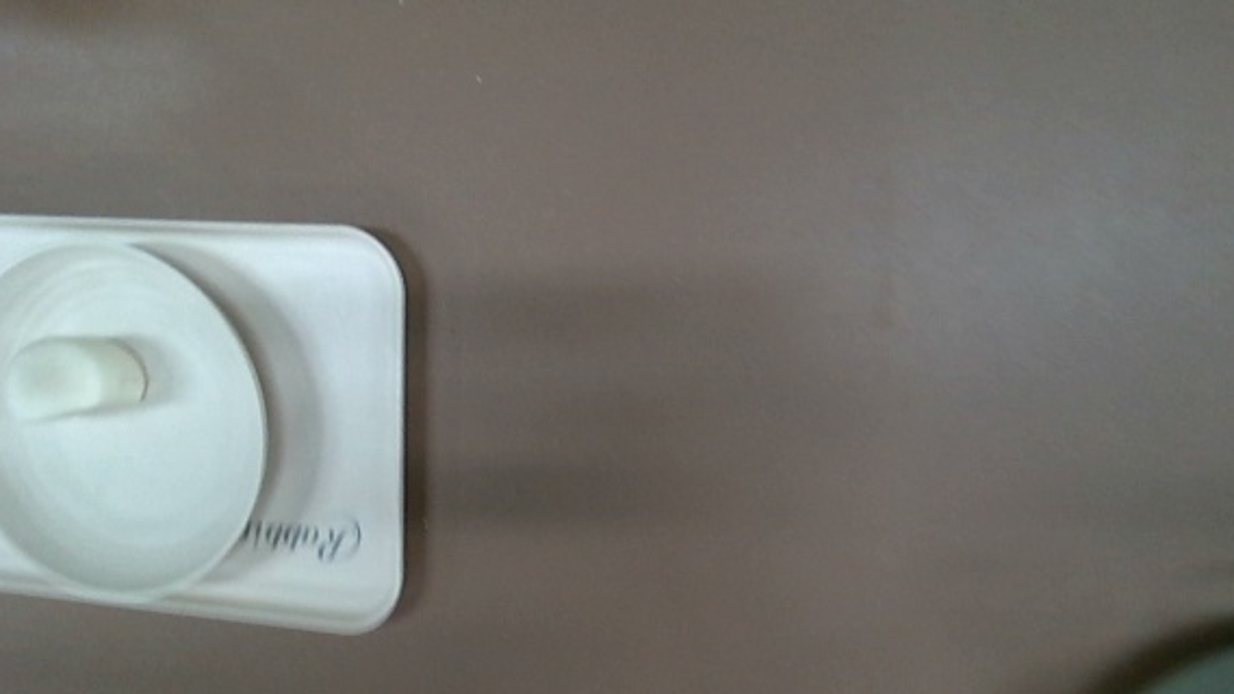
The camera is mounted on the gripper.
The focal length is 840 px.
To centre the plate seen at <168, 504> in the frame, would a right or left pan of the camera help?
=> left
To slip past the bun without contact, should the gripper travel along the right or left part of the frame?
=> right
